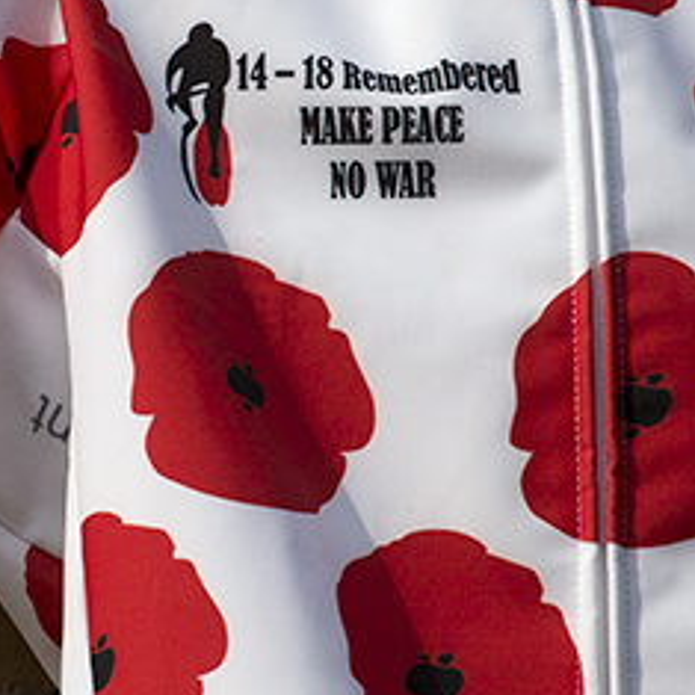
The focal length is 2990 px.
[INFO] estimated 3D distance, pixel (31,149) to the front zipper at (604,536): 24.0 centimetres
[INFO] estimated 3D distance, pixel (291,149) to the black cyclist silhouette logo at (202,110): 3.3 centimetres
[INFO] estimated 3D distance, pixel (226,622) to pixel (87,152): 17.0 centimetres
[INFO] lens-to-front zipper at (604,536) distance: 97.8 centimetres
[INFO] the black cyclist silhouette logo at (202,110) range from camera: 101.3 centimetres
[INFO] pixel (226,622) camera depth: 96.0 centimetres
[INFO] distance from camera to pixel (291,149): 100.9 centimetres
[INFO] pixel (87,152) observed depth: 100.3 centimetres
